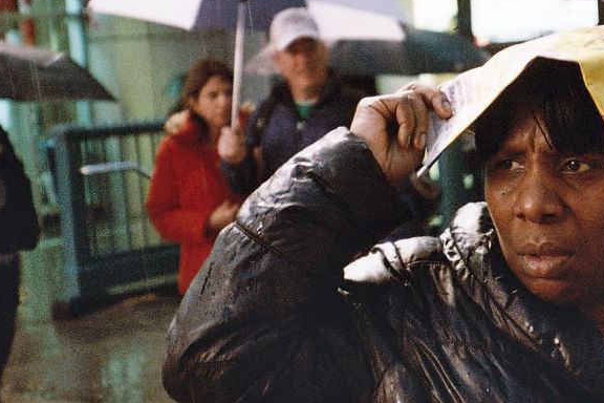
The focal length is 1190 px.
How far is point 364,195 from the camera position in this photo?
1653 mm

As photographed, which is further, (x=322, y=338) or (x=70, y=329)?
(x=70, y=329)

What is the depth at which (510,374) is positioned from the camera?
5.22ft

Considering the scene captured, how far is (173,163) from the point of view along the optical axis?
17.6 feet

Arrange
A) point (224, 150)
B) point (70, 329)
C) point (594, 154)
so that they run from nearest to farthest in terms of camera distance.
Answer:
1. point (594, 154)
2. point (224, 150)
3. point (70, 329)

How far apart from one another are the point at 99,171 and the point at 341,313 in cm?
906

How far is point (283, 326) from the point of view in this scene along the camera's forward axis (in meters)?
1.64

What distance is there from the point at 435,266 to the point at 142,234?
9280 mm

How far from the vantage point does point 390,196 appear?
5.49ft

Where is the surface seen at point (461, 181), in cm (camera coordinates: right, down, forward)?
(117, -15, 862)

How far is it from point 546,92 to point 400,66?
6746mm

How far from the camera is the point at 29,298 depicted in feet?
34.7

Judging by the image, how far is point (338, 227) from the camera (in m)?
1.64

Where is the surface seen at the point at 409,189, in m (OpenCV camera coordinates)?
(0.37, -0.04, 4.07)

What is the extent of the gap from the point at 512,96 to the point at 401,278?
32cm

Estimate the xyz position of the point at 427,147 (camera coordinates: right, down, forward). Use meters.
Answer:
(0.18, -0.08, 1.67)

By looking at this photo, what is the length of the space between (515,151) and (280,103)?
321 centimetres

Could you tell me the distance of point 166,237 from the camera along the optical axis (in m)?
5.33

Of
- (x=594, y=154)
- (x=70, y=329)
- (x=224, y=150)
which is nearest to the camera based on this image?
(x=594, y=154)

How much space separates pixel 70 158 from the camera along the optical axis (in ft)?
34.7

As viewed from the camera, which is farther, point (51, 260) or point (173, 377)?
point (51, 260)

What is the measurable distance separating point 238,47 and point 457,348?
9.83ft

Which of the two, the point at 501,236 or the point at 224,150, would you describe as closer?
the point at 501,236
